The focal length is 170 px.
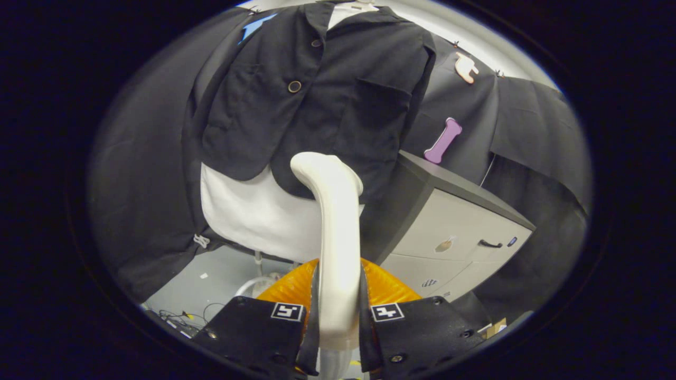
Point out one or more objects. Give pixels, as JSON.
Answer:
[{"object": "grey floor", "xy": [221, 269]}, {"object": "jacket", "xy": [317, 89]}, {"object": "steamer", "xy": [333, 222]}]

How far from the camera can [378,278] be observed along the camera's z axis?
97 mm

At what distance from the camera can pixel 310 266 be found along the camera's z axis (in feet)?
0.372

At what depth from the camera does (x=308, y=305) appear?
0.068 meters

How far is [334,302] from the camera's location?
0.268 ft

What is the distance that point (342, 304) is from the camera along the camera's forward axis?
8.0 centimetres

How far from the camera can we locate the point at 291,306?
0.194ft

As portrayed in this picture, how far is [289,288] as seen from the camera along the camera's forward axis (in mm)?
82
